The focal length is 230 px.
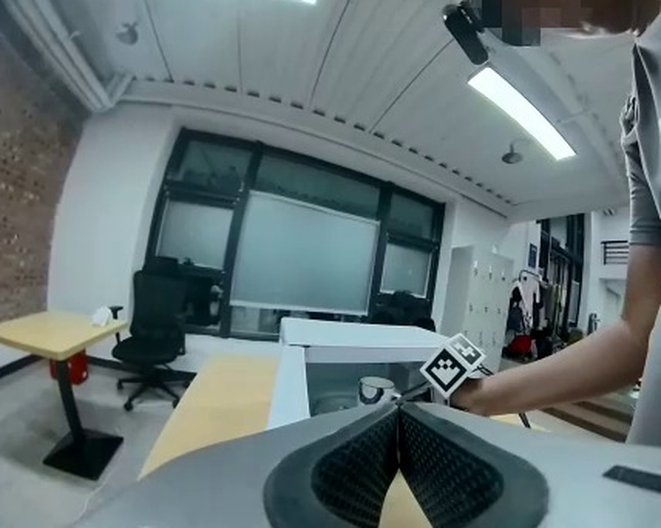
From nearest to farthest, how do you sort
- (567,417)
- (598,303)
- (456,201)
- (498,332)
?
(567,417) → (498,332) → (456,201) → (598,303)

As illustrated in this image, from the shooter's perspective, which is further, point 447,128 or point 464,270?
point 464,270

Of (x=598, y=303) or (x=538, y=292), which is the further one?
(x=598, y=303)

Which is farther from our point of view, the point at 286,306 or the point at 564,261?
the point at 564,261

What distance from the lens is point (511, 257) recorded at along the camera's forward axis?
3259mm

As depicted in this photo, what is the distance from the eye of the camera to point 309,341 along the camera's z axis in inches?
16.79

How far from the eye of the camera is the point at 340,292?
299.4cm

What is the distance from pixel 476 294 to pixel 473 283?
0.16m

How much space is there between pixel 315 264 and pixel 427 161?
1.99 meters

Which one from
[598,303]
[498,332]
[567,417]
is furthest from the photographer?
[598,303]

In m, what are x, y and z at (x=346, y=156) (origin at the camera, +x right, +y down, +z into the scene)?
(0.151, -1.289, 2.738)

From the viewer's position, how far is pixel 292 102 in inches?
94.11

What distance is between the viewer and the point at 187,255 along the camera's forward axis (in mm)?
2599

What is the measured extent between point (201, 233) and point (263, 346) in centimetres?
142.5

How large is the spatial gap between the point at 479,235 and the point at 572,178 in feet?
5.17

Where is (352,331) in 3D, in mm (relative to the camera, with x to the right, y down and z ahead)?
(52, 168, 571)

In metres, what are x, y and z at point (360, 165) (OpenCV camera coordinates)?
(0.339, -1.249, 2.888)

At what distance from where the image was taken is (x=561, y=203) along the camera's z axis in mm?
2315

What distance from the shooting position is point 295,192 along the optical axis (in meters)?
2.96

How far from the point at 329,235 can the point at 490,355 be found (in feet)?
8.98

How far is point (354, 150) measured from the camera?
8.696 ft

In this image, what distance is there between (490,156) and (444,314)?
2152 mm

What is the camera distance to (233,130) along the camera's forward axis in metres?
2.56
